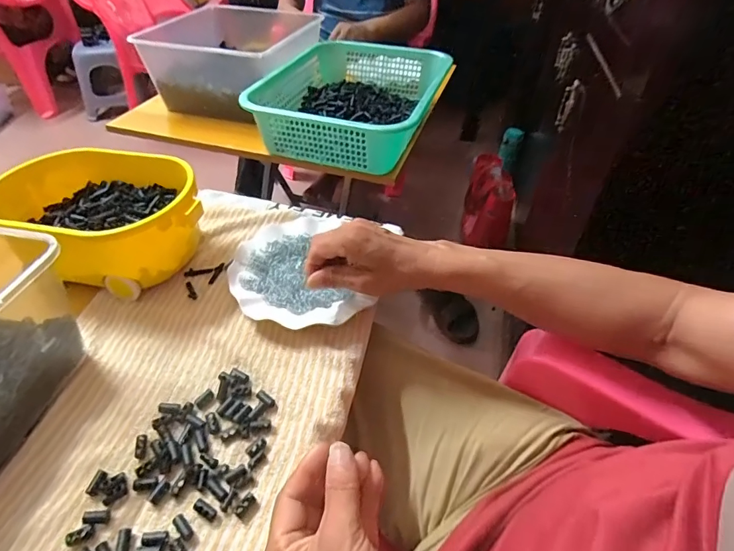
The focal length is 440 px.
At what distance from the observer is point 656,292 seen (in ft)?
1.34

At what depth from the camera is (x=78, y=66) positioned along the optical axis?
5.950 feet

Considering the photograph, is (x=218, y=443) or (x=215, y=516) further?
(x=218, y=443)

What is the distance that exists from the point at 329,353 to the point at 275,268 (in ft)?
0.45

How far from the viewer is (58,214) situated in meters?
0.53

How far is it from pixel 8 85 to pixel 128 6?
4.045 feet

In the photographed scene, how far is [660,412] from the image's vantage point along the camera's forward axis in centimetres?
42.7

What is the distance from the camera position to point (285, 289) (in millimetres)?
501

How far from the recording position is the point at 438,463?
44.4 cm

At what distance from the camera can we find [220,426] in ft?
1.27

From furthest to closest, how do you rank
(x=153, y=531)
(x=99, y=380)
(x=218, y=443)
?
(x=99, y=380), (x=218, y=443), (x=153, y=531)

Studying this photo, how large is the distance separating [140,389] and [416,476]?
0.28m

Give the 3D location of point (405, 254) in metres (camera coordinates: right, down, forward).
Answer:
(0.037, -0.020, 0.423)

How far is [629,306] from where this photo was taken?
410 mm

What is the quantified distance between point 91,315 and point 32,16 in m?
1.97

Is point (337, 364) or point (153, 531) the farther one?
point (337, 364)

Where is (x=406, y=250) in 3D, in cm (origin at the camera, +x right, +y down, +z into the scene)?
(3.8, -2.5, 42.4)

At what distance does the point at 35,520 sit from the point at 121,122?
2.428 ft

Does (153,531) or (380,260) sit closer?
(153,531)

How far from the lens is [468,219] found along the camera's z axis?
1324mm

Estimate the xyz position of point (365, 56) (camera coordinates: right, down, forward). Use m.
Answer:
(-0.004, -0.472, 0.921)

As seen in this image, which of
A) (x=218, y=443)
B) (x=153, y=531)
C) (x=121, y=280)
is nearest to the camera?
(x=153, y=531)

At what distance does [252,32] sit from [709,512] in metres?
1.46
